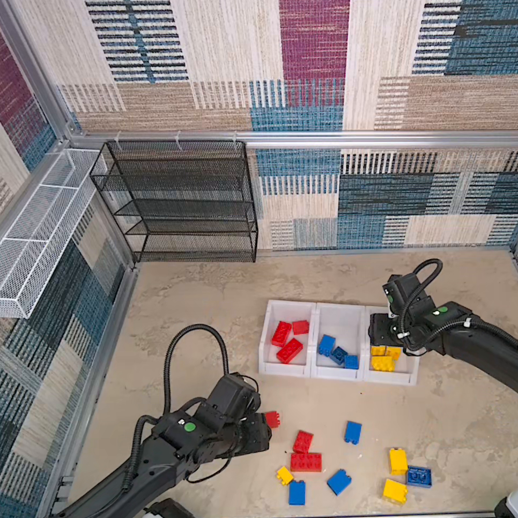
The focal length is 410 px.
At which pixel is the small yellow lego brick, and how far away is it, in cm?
(285, 476), 81.9 cm
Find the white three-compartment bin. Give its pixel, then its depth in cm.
(298, 337), 102.0 cm
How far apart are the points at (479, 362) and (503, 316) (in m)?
0.548
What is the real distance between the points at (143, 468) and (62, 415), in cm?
54.6
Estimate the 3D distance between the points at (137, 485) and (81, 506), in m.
0.060
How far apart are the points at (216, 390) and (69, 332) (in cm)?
53.3
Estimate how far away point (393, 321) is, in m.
0.797
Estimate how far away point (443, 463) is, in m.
0.846
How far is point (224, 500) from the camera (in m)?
0.807
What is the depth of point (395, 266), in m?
1.192
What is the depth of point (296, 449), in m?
0.851
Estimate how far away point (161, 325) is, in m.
1.074
